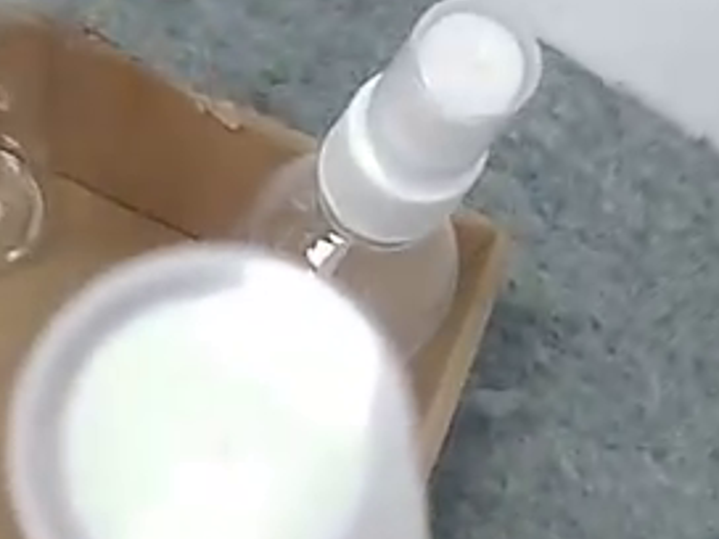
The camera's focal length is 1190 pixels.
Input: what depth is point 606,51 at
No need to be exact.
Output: 36 cm.
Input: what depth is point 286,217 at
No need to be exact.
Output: 21 cm.
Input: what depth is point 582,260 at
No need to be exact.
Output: 33 cm.
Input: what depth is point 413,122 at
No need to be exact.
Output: 16 cm.
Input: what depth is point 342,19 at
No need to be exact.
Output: 35 cm.
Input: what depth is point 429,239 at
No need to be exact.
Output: 19 cm.
